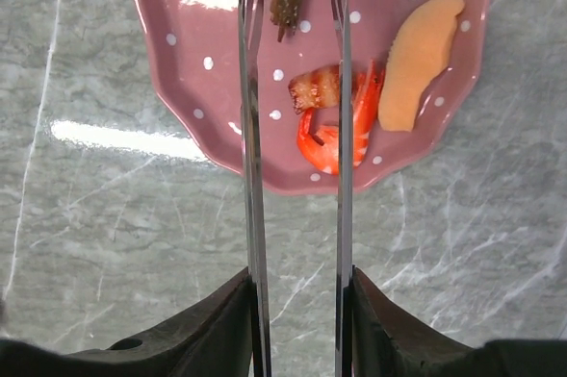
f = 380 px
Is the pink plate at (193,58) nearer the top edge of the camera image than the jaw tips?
Yep.
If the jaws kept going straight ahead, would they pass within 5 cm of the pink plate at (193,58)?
nope
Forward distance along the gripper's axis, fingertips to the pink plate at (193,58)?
About 14.8 cm along the axis.
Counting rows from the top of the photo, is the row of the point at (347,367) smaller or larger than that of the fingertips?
The row number is larger for the point at (347,367).
